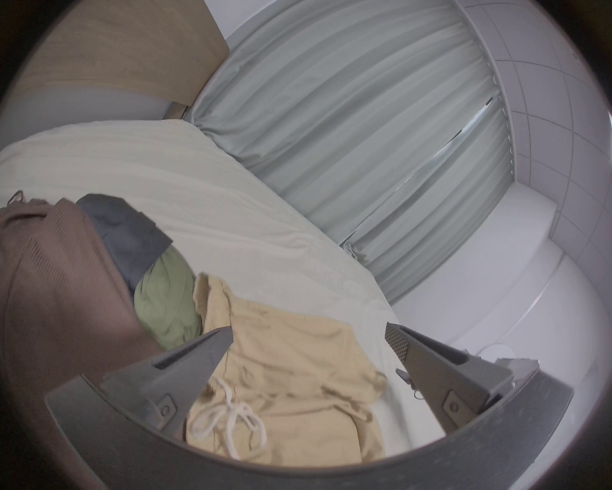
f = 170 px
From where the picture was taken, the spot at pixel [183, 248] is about 24.6 centimeters away.
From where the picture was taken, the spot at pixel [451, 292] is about 158.7 centimeters away.
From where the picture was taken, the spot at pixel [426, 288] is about 180.1 centimeters away.
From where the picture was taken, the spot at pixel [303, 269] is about 55.5 centimeters away.
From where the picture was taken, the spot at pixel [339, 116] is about 84.3 centimeters away.
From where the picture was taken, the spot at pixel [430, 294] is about 174.0 centimeters away.
